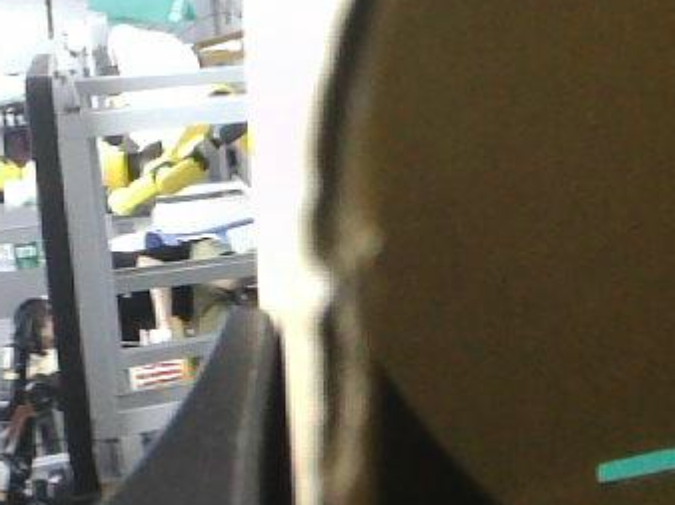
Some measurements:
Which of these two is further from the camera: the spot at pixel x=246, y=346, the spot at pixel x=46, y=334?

The spot at pixel x=46, y=334

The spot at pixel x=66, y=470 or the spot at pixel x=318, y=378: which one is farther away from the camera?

The spot at pixel x=66, y=470

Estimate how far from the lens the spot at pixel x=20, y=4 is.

Approximately 5.07 meters

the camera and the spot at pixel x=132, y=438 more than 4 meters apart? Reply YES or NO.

NO

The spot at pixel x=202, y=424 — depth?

Approximately 0.09 meters

